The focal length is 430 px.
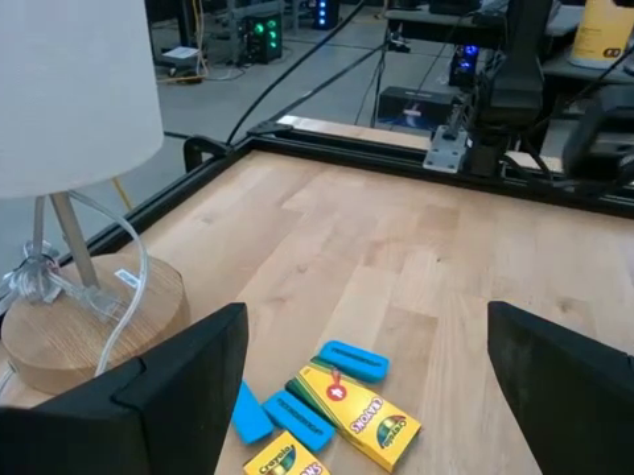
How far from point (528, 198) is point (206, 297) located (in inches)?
17.85

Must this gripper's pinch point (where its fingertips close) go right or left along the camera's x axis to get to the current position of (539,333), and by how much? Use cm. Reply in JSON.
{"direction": "right", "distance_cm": 3.3}

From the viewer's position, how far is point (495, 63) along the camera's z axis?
1.755ft

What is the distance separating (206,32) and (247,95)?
1.429 meters

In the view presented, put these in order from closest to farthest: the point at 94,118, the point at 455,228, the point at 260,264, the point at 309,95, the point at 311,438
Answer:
the point at 94,118, the point at 311,438, the point at 260,264, the point at 455,228, the point at 309,95

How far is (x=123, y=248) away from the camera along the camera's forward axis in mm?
478

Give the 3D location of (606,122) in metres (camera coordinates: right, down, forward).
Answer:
(0.137, -0.055, 0.199)

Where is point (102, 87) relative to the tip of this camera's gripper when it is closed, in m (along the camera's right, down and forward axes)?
(-0.127, -0.100, 0.120)

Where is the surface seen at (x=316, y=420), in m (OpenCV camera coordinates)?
(-0.001, 0.128, 0.298)

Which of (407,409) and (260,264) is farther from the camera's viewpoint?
(260,264)

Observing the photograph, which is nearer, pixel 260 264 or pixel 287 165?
pixel 260 264

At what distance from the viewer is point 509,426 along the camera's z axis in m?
0.306

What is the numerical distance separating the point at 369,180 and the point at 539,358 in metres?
0.566

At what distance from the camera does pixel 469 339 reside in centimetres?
37.6

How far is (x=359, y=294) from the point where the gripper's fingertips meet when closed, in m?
0.318

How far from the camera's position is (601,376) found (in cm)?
6.7

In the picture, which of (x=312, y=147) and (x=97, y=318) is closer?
(x=97, y=318)

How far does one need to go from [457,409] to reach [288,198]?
1.164 ft

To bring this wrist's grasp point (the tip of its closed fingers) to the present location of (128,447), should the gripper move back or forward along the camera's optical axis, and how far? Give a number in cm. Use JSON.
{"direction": "back", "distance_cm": 5.3}

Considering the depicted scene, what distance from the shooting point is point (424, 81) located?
3.467 meters

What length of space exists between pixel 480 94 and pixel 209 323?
1.849 feet

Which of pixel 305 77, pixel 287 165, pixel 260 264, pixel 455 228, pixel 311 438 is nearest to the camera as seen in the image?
pixel 311 438

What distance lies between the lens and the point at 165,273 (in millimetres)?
395

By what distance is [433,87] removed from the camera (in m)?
3.411

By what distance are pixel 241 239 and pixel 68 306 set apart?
197mm

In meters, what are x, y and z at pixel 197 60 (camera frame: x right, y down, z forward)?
(-1.201, -1.784, 4.318)

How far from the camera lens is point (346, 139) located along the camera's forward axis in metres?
0.717
